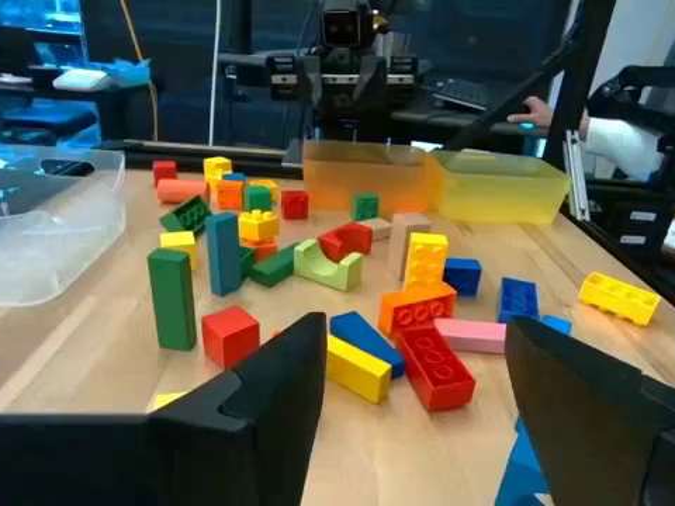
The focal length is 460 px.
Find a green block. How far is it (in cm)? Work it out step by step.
Location: (168, 260)
Opposite edges: (154, 302), (193, 297)
Span in the image = sqrt((193 - 154)^2 + (302 - 297)^2) = 39 px
True span ≈ 2.7 cm
Distance from the camera = focal length * true span / span in the image = 460 * 2.7 / 39 = 31.8 cm
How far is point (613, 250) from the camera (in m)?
0.584
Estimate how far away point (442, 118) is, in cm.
96.6
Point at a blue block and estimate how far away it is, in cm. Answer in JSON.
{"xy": [349, 328], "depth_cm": 35.7}
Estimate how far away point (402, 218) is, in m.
0.449
